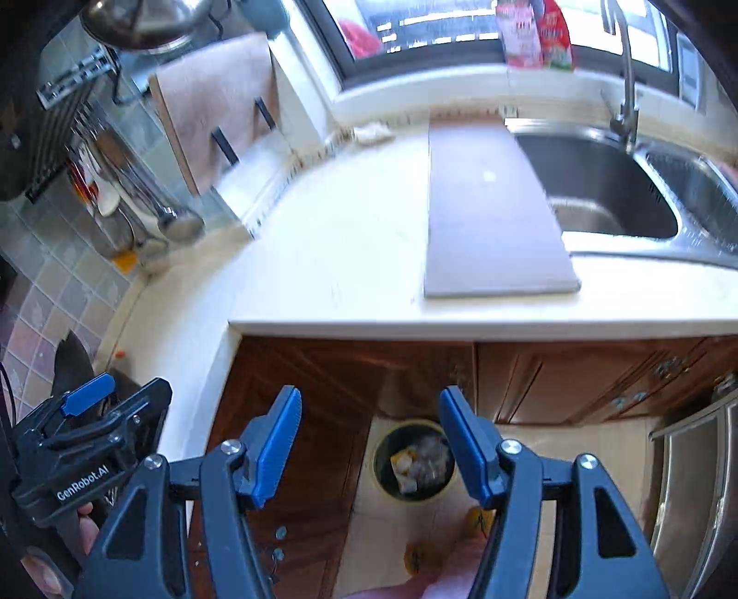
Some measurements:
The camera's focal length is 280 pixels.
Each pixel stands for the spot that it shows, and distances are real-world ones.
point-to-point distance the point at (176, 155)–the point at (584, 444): 1242 mm
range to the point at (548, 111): 425 mm
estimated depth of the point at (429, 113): 531 mm
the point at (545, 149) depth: 446 mm
